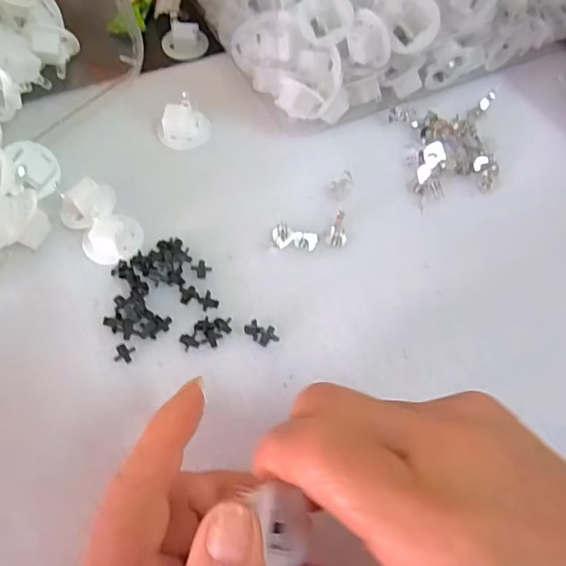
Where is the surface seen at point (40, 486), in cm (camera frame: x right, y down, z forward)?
(-10.5, 8.8, 21.1)

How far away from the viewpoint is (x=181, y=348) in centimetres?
24.9

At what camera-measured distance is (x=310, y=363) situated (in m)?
0.252

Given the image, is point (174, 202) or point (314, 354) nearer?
point (314, 354)

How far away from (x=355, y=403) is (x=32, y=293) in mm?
183

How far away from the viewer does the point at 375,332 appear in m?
0.262

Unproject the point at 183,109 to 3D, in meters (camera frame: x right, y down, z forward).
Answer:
(-0.060, -0.104, 0.306)

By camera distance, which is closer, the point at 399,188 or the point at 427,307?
the point at 427,307

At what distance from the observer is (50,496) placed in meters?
0.210

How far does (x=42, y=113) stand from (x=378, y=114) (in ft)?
0.684

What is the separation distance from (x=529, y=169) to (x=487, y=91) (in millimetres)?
68

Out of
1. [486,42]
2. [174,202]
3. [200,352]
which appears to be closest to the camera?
[200,352]

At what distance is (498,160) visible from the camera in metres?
0.317

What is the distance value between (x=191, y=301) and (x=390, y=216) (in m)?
0.124

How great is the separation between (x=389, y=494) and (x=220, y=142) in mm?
243

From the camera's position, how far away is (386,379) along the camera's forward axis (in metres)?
0.252

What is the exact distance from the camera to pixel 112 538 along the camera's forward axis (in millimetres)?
147

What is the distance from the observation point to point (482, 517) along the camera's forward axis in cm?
12.9

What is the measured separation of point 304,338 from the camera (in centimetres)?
25.7

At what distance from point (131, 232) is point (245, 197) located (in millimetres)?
68

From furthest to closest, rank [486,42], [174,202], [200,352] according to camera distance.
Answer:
[486,42]
[174,202]
[200,352]

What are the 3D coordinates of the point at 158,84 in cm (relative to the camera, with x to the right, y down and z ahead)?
(-8.1, -12.9, 32.9)

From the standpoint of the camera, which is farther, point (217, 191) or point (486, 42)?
point (486, 42)
